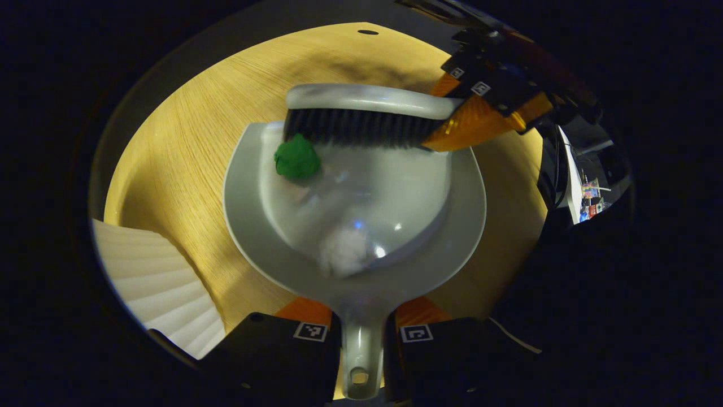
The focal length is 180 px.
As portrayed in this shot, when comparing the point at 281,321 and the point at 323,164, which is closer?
the point at 281,321

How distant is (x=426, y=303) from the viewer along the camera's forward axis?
0.09 meters

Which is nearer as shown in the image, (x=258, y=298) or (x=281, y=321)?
(x=281, y=321)

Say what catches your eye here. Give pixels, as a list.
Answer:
- grey black-bristled broom (362, 115)
- grey plastic dustpan (469, 215)
- ribbed white bin (164, 282)

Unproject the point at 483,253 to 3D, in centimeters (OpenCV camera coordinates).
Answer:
(15.3, 6.7, 18.0)

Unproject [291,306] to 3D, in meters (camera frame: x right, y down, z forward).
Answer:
(-0.043, 0.071, 0.091)

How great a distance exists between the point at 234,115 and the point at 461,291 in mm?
366

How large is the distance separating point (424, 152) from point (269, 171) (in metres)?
0.14

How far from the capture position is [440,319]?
0.246 ft

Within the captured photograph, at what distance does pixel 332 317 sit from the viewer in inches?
3.26

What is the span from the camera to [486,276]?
178 millimetres

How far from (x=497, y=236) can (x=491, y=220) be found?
30 mm

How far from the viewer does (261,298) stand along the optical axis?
0.14 m

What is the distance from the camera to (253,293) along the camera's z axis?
141mm

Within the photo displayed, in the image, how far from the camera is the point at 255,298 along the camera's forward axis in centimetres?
14.0

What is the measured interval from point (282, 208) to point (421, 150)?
0.14 metres

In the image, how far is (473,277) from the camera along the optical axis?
175mm
